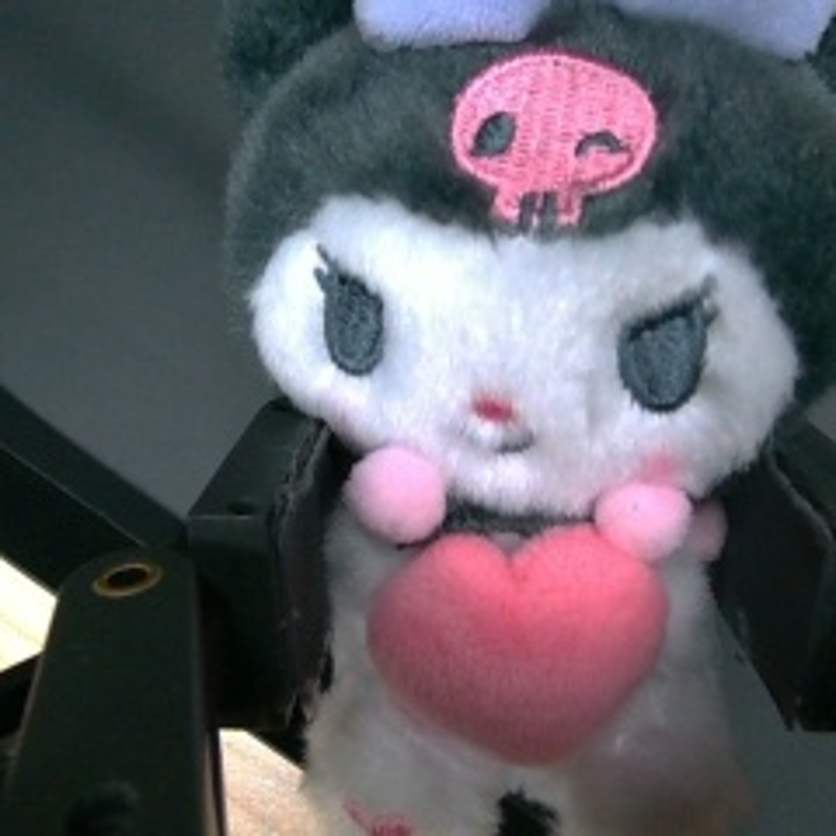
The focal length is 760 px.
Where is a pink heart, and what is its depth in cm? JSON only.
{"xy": [513, 639], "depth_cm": 7.2}
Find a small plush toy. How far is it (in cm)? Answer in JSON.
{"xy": [555, 221], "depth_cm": 6.6}
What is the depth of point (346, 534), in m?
0.083
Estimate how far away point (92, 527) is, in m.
0.133
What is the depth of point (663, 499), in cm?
7.5
